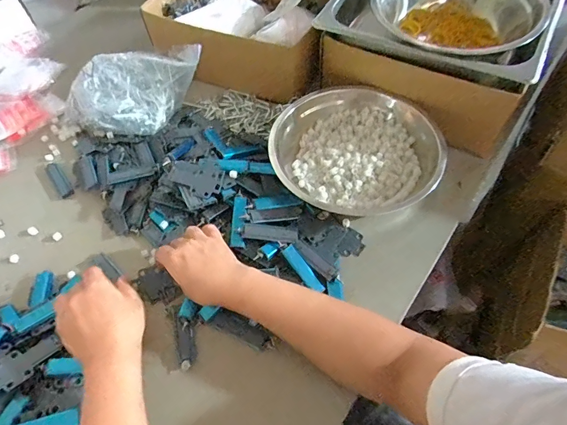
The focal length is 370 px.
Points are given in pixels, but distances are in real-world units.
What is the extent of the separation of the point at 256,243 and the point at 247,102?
0.311 meters

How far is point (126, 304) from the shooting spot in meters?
0.417

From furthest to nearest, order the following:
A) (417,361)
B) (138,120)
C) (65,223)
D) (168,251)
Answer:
(138,120) > (65,223) > (168,251) > (417,361)

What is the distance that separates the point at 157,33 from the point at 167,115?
0.157 metres

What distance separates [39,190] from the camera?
0.611 m

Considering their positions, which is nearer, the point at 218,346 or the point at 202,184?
the point at 218,346

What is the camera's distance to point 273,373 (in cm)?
46.5

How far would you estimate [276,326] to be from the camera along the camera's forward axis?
0.416 meters

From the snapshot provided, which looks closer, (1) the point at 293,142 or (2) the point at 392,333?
(2) the point at 392,333

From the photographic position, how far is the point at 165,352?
0.462 meters

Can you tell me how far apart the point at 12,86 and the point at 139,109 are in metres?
0.312

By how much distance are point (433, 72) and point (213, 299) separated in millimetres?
451

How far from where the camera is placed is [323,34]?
60.5 cm

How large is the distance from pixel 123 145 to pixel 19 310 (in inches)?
11.77

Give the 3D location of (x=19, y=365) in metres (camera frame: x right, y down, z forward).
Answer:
(-0.299, 0.173, 0.420)

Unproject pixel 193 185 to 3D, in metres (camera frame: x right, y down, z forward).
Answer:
(-0.131, -0.039, 0.539)

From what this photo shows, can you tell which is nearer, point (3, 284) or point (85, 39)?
point (3, 284)

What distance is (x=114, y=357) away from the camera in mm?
374

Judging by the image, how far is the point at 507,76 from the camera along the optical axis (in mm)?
489

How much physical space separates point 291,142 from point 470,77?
0.274 meters

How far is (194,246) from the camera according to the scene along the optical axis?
1.482 feet

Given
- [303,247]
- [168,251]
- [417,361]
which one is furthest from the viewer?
[303,247]

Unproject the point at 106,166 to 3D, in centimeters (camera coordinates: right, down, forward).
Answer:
(-29.4, -7.6, 61.6)
